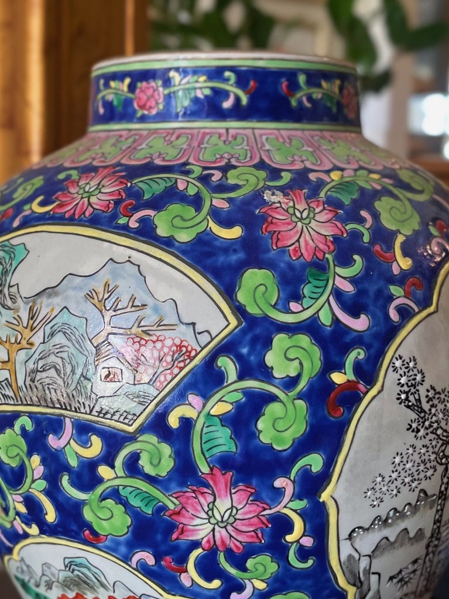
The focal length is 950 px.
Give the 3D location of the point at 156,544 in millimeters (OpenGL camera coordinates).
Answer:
(-29, -104, -411)

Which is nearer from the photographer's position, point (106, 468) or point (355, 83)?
point (106, 468)

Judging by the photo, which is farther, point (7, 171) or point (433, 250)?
point (7, 171)

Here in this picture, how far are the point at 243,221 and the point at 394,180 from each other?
0.30 feet

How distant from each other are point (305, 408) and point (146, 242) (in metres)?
0.10

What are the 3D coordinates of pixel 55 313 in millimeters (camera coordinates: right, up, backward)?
(-72, -6, -407)

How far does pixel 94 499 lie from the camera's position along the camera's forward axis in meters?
0.41

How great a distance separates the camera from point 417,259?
42 cm

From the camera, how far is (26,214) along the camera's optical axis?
441 mm

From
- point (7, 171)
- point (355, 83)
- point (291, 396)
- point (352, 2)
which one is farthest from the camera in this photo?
point (352, 2)

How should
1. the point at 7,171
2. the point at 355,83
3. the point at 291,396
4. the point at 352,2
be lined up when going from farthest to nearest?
the point at 352,2 → the point at 7,171 → the point at 355,83 → the point at 291,396

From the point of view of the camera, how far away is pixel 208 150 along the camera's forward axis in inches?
17.6

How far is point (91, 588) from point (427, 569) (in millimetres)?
160

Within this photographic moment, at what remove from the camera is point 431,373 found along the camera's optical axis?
16.5 inches

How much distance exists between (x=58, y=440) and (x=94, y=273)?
0.07 metres

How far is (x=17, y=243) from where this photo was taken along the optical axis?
17.0 inches

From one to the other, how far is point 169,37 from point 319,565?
0.73 meters

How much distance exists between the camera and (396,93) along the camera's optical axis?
1.15 m

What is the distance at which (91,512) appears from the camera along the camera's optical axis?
1.36 ft

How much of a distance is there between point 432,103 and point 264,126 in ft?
2.44

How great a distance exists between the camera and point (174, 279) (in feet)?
1.29

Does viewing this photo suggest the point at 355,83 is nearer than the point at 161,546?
No

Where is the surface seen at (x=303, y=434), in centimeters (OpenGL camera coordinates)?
(3, -6, -39)
